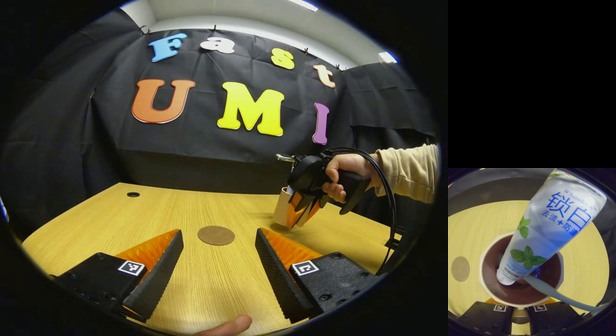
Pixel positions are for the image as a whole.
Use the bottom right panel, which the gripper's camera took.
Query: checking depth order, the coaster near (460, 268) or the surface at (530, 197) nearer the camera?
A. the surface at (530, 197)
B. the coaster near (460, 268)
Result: B
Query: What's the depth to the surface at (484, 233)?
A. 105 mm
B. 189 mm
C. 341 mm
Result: B
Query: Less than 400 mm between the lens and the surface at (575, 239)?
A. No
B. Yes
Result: B
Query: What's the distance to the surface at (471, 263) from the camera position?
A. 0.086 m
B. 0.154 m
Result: B
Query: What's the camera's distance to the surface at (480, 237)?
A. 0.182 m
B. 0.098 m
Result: A
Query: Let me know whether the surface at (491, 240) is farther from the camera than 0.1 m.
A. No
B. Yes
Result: B
